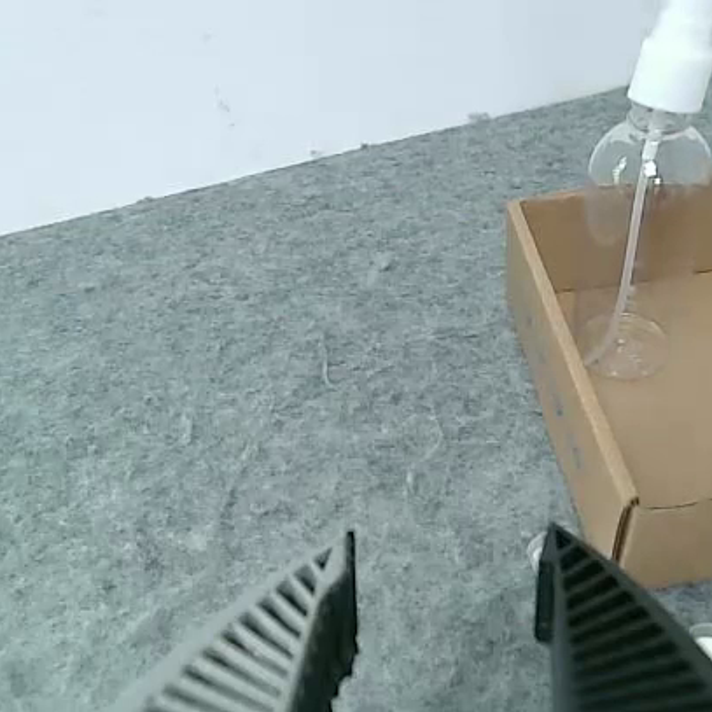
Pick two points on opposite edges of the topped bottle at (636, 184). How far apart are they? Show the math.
True span ~ 3.5 cm
Edges: (591, 178), (695, 192)
Span in pixels = sqrt((695 - 591)**2 + (192 - 178)**2) = 105 px
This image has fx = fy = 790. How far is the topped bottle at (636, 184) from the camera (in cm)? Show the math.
Depth = focal length * true span / span in pixels = 790 * 3.5 / 105 = 26.3 cm
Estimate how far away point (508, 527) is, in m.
0.276
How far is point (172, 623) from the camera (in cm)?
26.6
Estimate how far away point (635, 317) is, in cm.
33.0
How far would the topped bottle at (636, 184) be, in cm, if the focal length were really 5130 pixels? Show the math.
Depth = focal length * true span / span in pixels = 5130 * 3.5 / 105 = 171.0 cm
